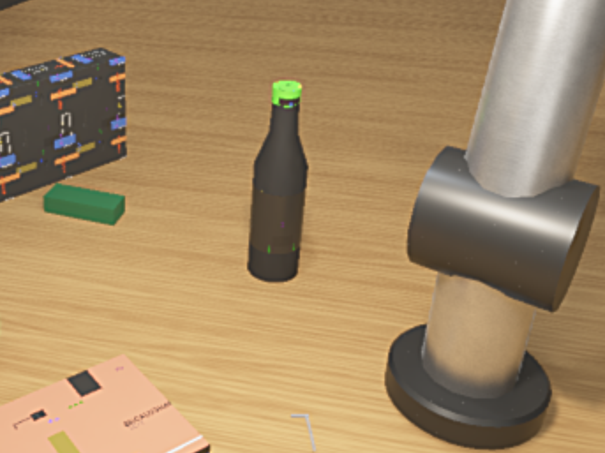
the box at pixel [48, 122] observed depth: 105.2cm
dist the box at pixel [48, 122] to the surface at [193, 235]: 25.5cm
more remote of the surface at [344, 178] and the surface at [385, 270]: the surface at [344, 178]
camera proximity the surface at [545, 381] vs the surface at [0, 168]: the surface at [545, 381]
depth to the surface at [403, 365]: 79.9cm
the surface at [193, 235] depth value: 102.2cm
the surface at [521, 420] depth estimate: 75.9cm
